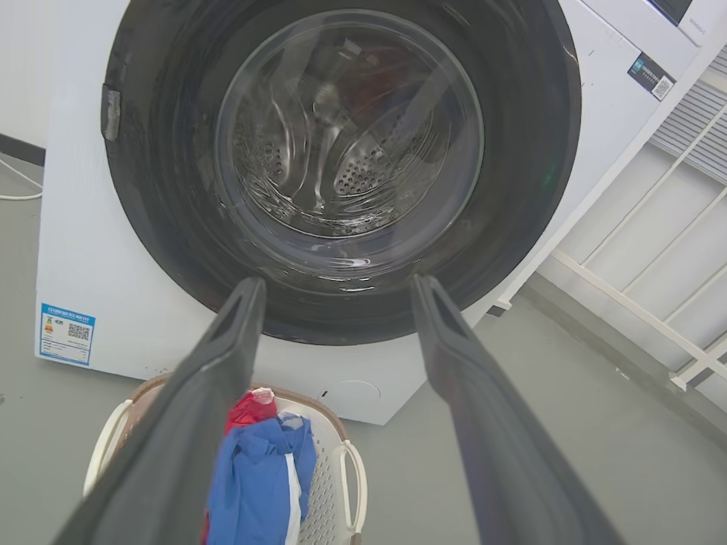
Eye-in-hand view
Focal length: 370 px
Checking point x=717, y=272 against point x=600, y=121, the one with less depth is point x=600, y=121.
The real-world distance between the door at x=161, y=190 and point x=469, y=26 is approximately 347 millimetres.
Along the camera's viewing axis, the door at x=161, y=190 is 382 millimetres out.
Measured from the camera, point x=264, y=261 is 471 millimetres away.
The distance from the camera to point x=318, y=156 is 451 millimetres.
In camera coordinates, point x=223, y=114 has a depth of 387 millimetres.
